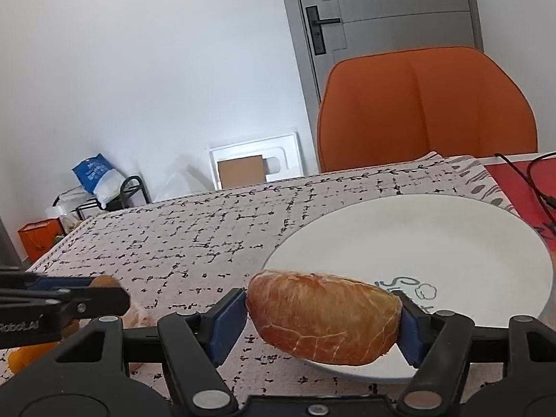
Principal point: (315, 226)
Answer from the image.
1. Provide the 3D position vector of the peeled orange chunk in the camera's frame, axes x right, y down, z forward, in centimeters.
(0.2, 3.7, 11.3)
